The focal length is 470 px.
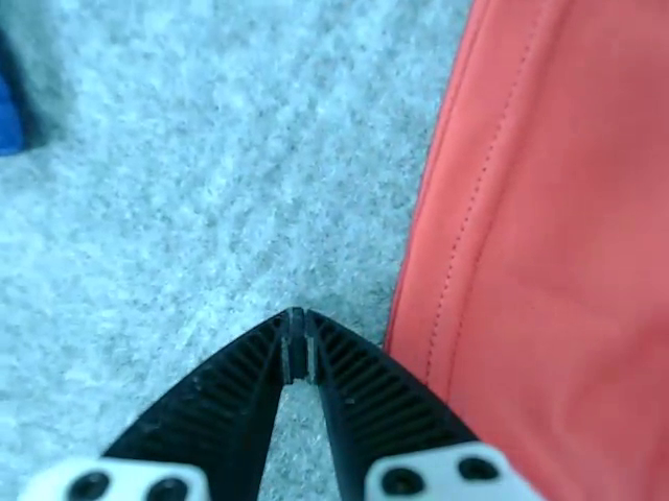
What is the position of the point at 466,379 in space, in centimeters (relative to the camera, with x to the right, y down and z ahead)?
(3.7, 3.4, 12.2)

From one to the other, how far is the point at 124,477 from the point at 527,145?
10.4 cm

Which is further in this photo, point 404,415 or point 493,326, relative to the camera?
point 493,326

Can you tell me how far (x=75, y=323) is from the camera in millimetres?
123

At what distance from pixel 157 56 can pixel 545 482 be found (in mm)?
145

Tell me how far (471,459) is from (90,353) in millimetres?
97

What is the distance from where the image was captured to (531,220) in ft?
0.37

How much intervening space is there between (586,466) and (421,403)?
0.07 m

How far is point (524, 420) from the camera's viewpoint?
12.4cm

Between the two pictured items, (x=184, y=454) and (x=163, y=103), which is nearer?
(x=184, y=454)

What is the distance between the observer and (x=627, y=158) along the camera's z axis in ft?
0.37

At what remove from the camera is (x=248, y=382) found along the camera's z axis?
9.7cm

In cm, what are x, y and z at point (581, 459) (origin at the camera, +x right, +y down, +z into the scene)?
(6.9, 5.7, 12.6)

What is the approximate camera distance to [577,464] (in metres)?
0.13

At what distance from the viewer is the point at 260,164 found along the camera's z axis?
0.11m

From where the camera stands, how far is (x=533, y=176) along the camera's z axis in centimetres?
11.2

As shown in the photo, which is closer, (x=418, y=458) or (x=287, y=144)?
(x=418, y=458)

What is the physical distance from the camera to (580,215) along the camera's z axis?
0.11 metres

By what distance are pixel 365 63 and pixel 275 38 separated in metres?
0.02

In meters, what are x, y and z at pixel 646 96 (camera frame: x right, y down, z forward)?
(0.074, -0.034, 0.109)

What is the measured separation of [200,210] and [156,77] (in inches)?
1.26
